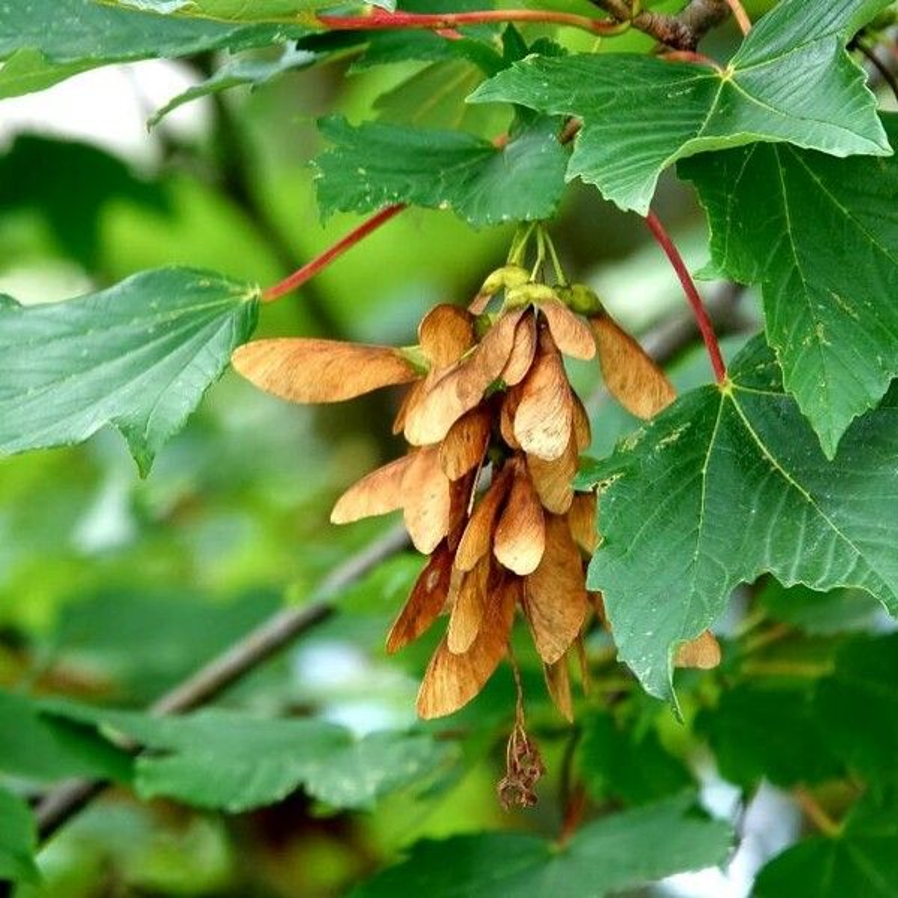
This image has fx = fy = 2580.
Between the thin twig seen at (231, 668) and the green maple leaf seen at (566, 864), what's closest to the camera?
Answer:
the green maple leaf
Could you tell me the width of the thin twig seen at (231, 668)? Measure in cm.
Answer:
about 0.8 centimeters
